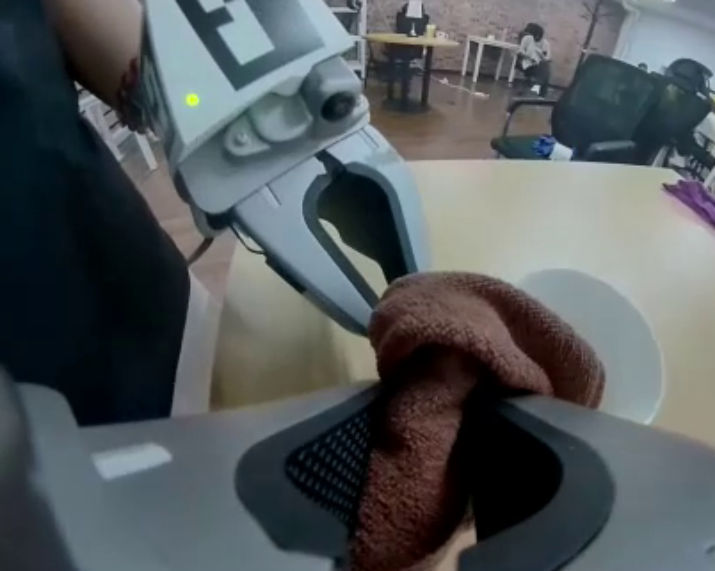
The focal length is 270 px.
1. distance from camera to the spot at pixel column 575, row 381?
81 mm, roughly.
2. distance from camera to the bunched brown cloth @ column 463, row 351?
90 mm, roughly.
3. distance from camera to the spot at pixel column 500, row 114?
2416 mm, roughly.
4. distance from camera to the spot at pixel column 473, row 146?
1941 mm, roughly.
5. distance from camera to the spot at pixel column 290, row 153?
120 mm, roughly.
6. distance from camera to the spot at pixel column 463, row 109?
2492 mm, roughly.
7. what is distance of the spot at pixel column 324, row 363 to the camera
I'd say 198 mm.
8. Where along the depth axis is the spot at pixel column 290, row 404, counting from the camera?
Roughly 90 mm from the viewpoint.
